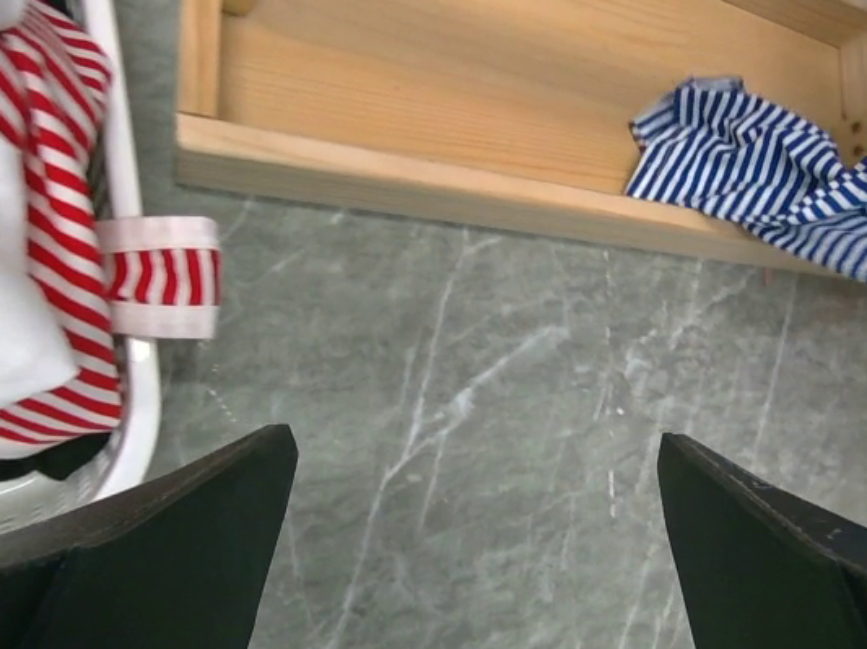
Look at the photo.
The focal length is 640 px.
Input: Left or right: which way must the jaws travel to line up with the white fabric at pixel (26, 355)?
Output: left
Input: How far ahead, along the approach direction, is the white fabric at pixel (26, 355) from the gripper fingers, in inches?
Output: approx. 1 inch
